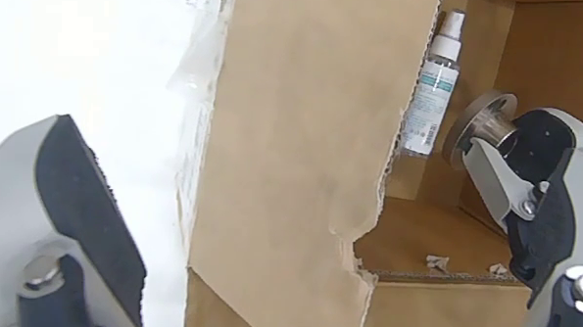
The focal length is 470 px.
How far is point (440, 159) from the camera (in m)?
0.493
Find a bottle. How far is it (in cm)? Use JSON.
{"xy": [437, 77], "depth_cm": 42.7}
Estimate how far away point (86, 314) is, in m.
0.077
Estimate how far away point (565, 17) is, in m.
0.422
